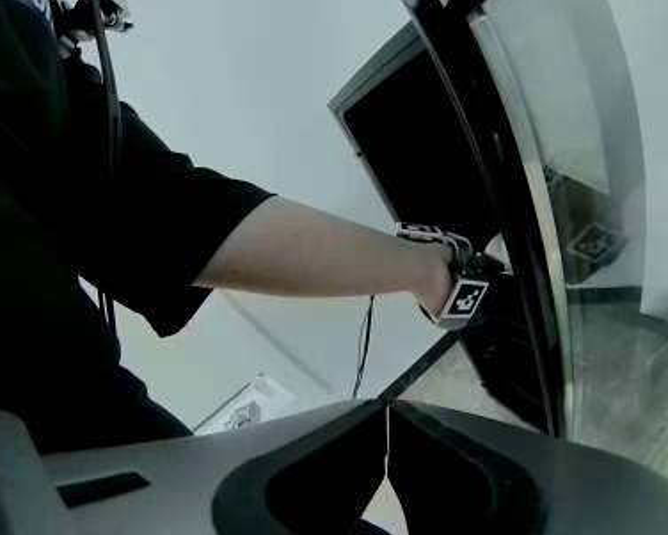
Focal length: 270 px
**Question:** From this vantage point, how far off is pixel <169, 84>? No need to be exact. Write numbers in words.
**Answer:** six hundred twenty-nine millimetres

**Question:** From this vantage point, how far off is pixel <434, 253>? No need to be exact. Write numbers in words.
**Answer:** three hundred six millimetres

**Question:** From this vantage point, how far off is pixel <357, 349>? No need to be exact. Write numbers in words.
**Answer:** one thousand thirty-four millimetres

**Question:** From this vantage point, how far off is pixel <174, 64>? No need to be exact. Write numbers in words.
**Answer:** six hundred fifteen millimetres

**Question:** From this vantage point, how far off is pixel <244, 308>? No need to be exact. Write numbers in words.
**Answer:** eight hundred sixty-eight millimetres

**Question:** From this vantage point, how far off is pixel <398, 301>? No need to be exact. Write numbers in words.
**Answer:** one thousand fifteen millimetres

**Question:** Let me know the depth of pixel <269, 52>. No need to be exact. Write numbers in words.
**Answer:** six hundred sixty-five millimetres

